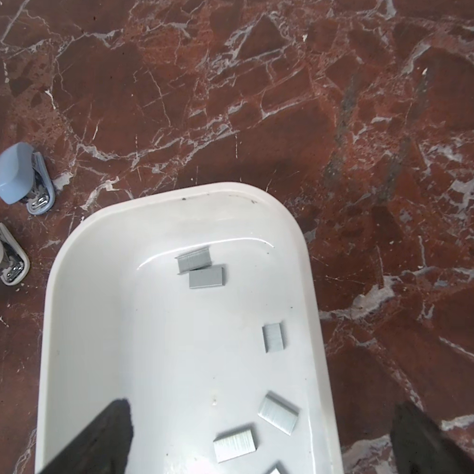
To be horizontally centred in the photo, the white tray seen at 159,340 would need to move right.
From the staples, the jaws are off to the right as seen in the photo.
